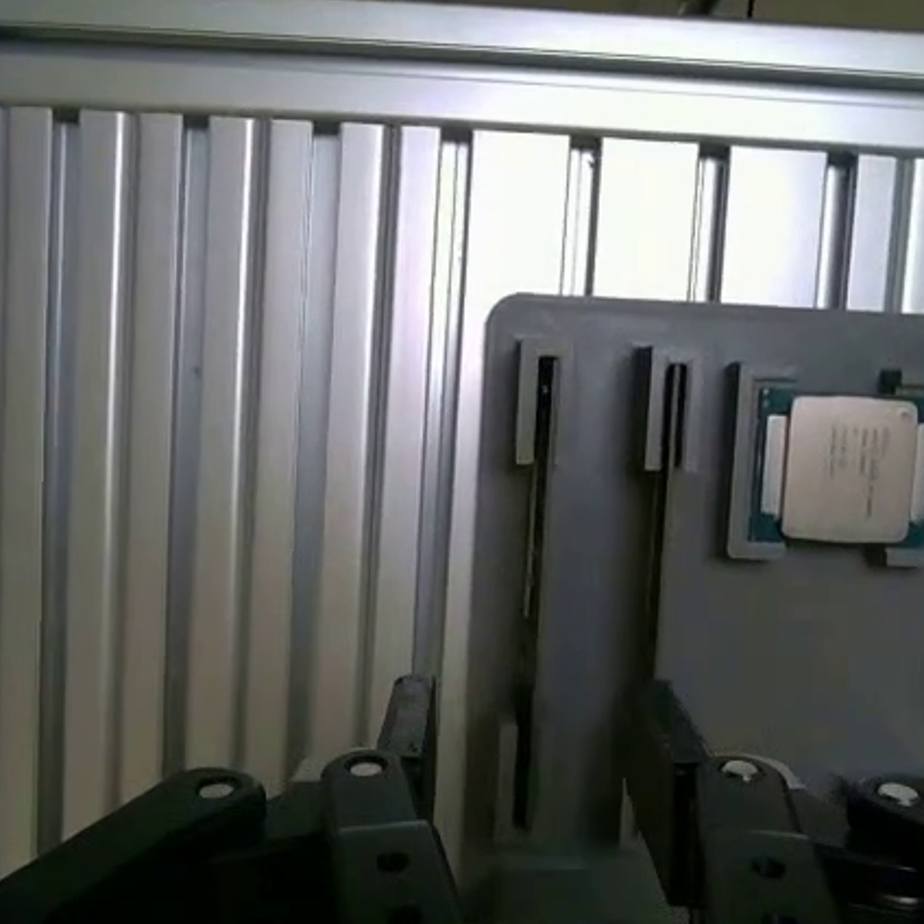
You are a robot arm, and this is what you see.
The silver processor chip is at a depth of 9.7 inches.
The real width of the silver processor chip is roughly 1.5 inches.
